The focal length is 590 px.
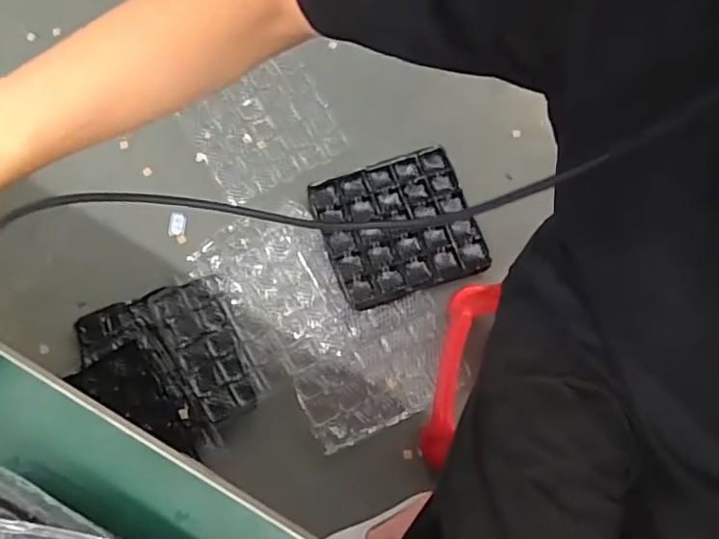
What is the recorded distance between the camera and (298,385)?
3.386ft

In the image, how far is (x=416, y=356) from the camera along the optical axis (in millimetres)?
1062

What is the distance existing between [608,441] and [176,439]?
0.761 meters

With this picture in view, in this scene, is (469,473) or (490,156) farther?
(490,156)

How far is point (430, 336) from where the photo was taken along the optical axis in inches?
42.01

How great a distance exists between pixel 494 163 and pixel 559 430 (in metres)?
0.784

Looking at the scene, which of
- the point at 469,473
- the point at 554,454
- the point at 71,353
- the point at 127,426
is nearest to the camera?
the point at 127,426

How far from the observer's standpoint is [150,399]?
101.6cm

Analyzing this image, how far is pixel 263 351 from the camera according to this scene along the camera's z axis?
3.382 feet

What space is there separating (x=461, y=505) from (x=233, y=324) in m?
0.656

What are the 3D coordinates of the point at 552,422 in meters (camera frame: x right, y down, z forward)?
(0.146, 0.115, 0.443)

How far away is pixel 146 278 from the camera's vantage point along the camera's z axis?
3.662 ft

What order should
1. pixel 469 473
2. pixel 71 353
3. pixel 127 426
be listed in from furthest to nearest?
pixel 71 353 → pixel 469 473 → pixel 127 426

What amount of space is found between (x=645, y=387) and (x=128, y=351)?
33.26 inches

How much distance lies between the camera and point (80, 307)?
1080 mm

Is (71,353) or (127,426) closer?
(127,426)

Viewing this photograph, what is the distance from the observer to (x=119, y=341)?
3.378 feet

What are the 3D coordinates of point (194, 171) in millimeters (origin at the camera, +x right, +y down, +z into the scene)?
(-313, -185, 1111)

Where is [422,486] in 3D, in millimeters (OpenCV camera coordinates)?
(109, 377, 1018)

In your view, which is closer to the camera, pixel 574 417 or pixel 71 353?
pixel 574 417

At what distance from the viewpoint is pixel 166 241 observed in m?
1.099

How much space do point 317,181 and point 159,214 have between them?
0.986 feet

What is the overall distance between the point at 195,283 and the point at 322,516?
0.464m
